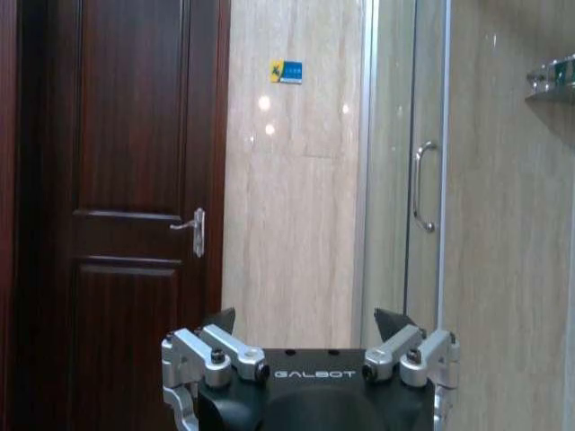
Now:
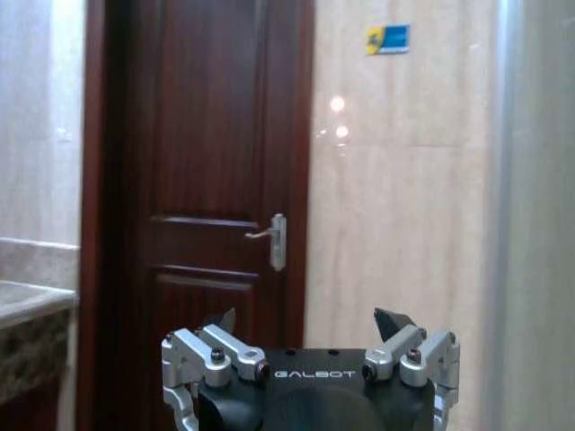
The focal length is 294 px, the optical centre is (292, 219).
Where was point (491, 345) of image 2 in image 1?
[357, 303]
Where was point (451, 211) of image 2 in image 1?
[332, 207]
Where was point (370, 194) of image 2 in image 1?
[273, 193]
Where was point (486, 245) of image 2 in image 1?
[355, 232]
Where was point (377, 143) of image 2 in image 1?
[279, 152]
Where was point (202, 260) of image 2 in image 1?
[128, 250]
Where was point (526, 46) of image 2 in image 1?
[381, 89]
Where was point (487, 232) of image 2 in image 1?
[356, 222]
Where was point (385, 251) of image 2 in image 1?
[285, 238]
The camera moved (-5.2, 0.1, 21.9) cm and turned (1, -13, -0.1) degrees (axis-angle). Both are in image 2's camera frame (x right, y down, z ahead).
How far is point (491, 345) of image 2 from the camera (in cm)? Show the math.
In image 1: (357, 303)
Lens distortion: small, but non-square pixels can throw off triangulation
Estimated depth ≈ 78.1 cm
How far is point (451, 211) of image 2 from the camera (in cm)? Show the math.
In image 1: (332, 207)
Lens distortion: small
Corrected for the turn = (332, 207) rotated by (-1, 13, 0.1) degrees = (403, 212)
Disparity in x = 403 - 451 = -48 px
Pixels from centre = 403 - 292 = 111 px
Depth = (focal length × move right - pixels from centre × move ahead) / disparity = (294 × (-5.2) - 111 × 21.9) / (-48) = (-1528.8 - 2430.9) / (-48) = -3959.7 / (-48) = 82.5 cm
